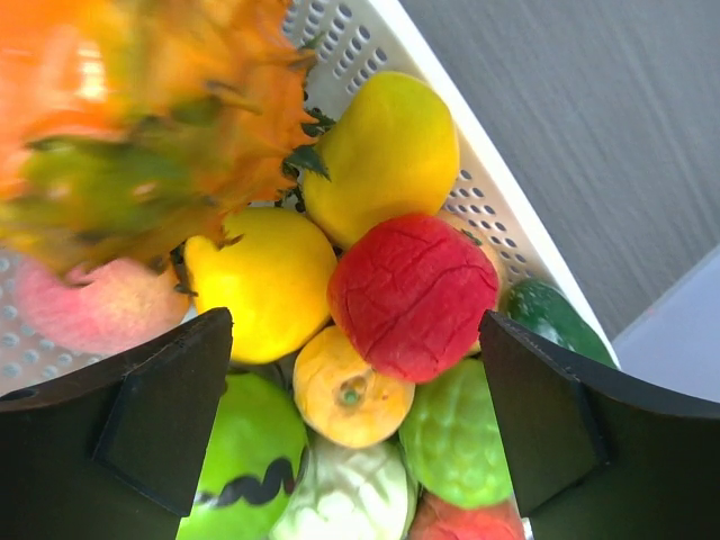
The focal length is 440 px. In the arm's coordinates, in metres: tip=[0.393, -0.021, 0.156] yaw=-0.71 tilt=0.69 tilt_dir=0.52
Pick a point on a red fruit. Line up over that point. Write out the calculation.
Red fruit: at (411, 291)
Going straight down, the gripper lands at: (333, 296)
Error right in the picture ~ 0.024 m
Error up in the picture ~ 0.007 m
Picture right, in the arm's axes = (cos(yaw), sin(yaw)) = (cos(-0.71), sin(-0.71)) = (0.758, -0.652)
Picture up, in the arm's axes = (-sin(yaw), cos(yaw)) = (0.652, 0.758)
Move = error right * picture right + error up * picture up = 0.024 * (0.758, -0.652) + 0.007 * (0.652, 0.758) = (0.023, -0.010) m
Goal = tip + move = (0.393, -0.021) + (0.023, -0.010) = (0.416, -0.031) m
Distance to move = sqrt(0.023**2 + (-0.010)**2) = 0.025 m
Already lined up (within 0.02 m)? 0.025 >= 0.02, so no
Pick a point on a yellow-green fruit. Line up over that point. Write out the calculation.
Yellow-green fruit: at (390, 151)
Going straight down, the gripper lands at: (333, 296)
Error right in the picture ~ 0.027 m
Error up in the picture ~ 0.058 m
Picture right, in the arm's axes = (cos(yaw), sin(yaw)) = (cos(-0.71), sin(-0.71)) = (0.758, -0.652)
Picture up, in the arm's axes = (-sin(yaw), cos(yaw)) = (0.652, 0.758)
Move = error right * picture right + error up * picture up = 0.027 * (0.758, -0.652) + 0.058 * (0.652, 0.758) = (0.058, 0.026) m
Goal = tip + move = (0.393, -0.021) + (0.058, 0.026) = (0.451, 0.005) m
Distance to move = sqrt(0.058**2 + 0.026**2) = 0.064 m
Already lined up (within 0.02 m)? 0.064 >= 0.02, so no
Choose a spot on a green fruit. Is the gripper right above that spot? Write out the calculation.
Green fruit: at (451, 441)
Going straight down, the gripper lands at: (333, 296)
Error right in the picture ~ 0.055 m
Error up in the picture ~ -0.074 m
Picture right, in the arm's axes = (cos(yaw), sin(yaw)) = (cos(-0.71), sin(-0.71)) = (0.758, -0.652)
Picture up, in the arm's axes = (-sin(yaw), cos(yaw)) = (0.652, 0.758)
Move = error right * picture right + error up * picture up = 0.055 * (0.758, -0.652) + (-0.074) * (0.652, 0.758) = (-0.007, -0.092) m
Goal = tip + move = (0.393, -0.021) + (-0.007, -0.092) = (0.386, -0.113) m
Distance to move = sqrt((-0.007)**2 + (-0.092)**2) = 0.092 m
Lined up (within 0.02 m)? 0.092 >= 0.02, so no
